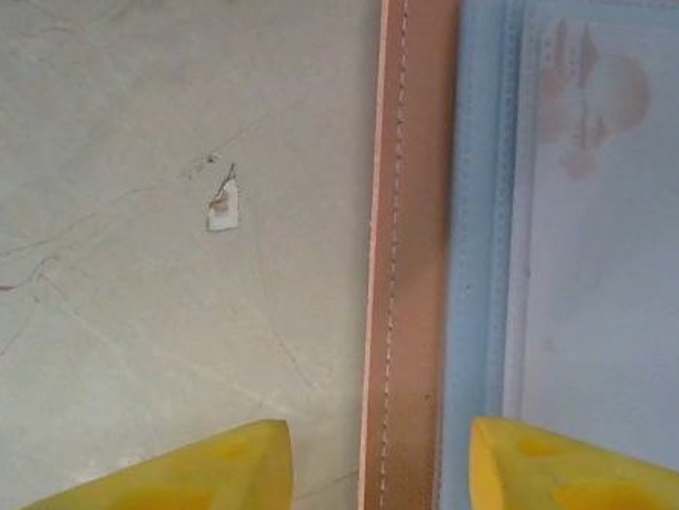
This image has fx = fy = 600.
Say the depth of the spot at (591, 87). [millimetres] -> 96
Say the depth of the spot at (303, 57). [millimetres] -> 101
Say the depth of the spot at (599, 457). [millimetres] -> 74
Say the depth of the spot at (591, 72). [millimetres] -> 96
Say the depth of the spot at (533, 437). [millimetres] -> 81
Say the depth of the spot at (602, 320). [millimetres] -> 102
